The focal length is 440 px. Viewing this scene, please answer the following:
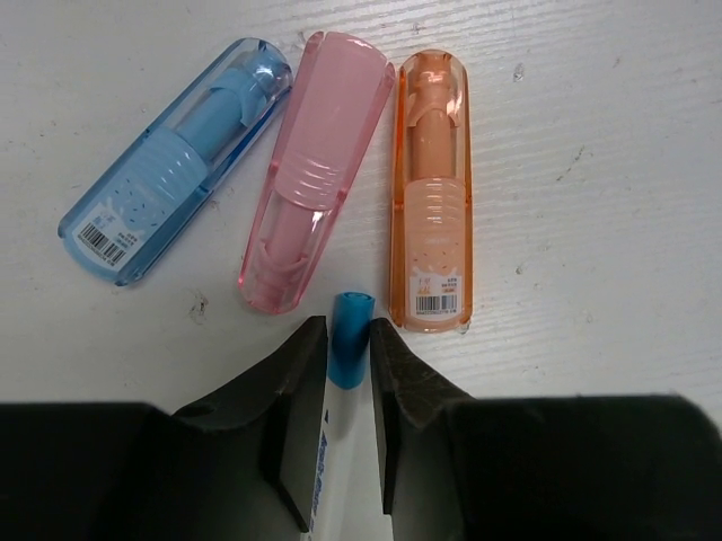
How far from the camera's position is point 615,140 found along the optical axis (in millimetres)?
145

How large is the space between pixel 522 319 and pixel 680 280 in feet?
0.197

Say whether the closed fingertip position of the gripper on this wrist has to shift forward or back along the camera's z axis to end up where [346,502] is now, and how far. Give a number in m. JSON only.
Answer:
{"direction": "forward", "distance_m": 0.020}

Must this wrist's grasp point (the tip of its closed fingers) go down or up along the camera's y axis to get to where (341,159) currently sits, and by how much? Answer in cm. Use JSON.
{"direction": "up", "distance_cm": 5.1}

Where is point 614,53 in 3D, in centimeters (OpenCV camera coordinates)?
(8.0, -7.1, 13.9)

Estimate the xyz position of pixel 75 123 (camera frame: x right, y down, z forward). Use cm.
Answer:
(-8.8, -4.7, 13.2)

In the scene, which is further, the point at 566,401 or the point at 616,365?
the point at 616,365

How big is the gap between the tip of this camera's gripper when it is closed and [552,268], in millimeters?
74

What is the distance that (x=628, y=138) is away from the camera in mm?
146

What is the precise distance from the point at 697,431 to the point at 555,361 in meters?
0.138

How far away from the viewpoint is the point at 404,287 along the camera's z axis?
140mm

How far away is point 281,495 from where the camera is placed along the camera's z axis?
0.238 feet

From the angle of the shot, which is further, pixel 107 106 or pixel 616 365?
pixel 616 365

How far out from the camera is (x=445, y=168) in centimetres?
13.3

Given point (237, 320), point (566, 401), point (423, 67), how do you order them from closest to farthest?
point (566, 401) → point (423, 67) → point (237, 320)

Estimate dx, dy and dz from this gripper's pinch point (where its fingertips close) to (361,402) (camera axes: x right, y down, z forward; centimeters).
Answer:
(0.5, 2.9, 1.1)

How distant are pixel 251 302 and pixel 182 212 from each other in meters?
0.034

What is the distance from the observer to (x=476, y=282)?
6.02 inches

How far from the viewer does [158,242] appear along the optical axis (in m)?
0.132

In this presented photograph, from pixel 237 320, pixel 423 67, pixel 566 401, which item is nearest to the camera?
pixel 566 401

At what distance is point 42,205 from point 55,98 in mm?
33

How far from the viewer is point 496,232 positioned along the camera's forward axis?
14.9 centimetres

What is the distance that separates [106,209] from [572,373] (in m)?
0.166

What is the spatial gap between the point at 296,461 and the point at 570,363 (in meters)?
0.118

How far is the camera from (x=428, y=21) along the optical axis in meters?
0.133

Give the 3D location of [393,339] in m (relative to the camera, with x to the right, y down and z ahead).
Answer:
(0.008, 0.017, 0.118)

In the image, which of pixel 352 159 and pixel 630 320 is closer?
pixel 352 159
